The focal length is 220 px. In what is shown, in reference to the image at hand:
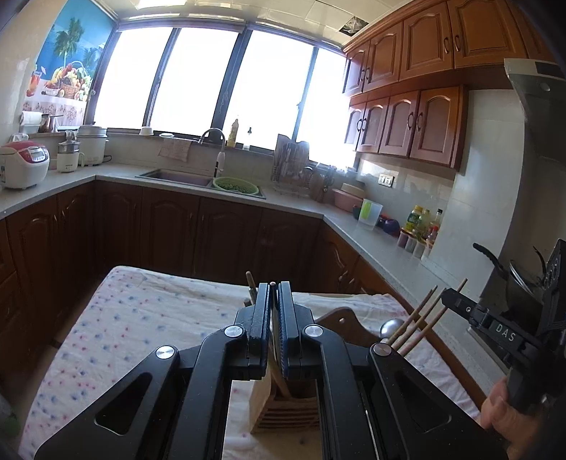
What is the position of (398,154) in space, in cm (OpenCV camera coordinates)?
(64.6, -41.8, 107.1)

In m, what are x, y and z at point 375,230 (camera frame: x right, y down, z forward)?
(0.579, 0.000, 1.306)

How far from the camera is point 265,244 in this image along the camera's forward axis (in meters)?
1.308

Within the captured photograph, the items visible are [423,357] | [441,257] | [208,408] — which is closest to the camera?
[208,408]

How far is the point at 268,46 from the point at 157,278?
2.064 m

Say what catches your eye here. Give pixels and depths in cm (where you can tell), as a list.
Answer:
- brown wooden board (340, 318): 21.7 cm
- cloth-covered table (145, 320): 32.0 cm
- thin pale chopstick (272, 284)
- spoon (390, 325): 24.2 cm
- wooden utensil holder (278, 410): 16.9 cm

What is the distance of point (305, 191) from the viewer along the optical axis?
1.660 meters

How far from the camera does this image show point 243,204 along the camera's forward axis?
120.5 cm

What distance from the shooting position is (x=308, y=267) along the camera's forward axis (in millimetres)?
1378

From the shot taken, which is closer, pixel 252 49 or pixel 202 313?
pixel 202 313

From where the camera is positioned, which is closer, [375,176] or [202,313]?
[202,313]

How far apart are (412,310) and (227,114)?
6.037 feet

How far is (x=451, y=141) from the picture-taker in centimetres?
71.2

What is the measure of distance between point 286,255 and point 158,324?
1058 millimetres

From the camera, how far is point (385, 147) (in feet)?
3.922

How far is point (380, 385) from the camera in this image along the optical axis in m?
0.050

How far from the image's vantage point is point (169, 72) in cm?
141.1

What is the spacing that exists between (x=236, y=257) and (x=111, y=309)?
1.001 m
